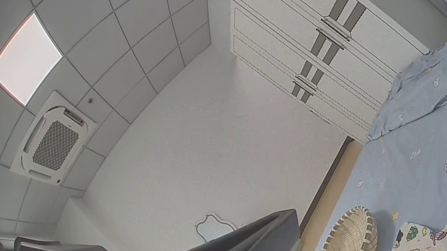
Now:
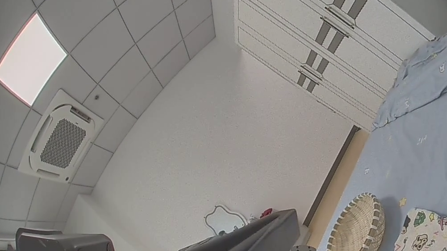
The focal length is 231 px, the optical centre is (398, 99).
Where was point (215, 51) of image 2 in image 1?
[210, 59]
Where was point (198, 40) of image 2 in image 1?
[193, 47]
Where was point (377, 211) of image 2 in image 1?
[370, 225]
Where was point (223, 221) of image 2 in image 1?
[214, 230]
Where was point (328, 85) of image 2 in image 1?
[322, 96]
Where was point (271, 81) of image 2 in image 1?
[266, 90]
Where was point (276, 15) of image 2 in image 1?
[272, 26]
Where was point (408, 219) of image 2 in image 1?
[401, 233]
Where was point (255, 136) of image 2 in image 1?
[248, 145]
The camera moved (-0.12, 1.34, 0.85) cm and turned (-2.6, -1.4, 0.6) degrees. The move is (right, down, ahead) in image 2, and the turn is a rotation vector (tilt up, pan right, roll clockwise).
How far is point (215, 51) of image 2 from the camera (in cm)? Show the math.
In image 1: (210, 59)
Lens distortion: too large to triangulate
Depth ≈ 320.8 cm
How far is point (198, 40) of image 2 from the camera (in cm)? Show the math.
In image 1: (193, 47)
Lens distortion: too large to triangulate
Depth ≈ 283.6 cm
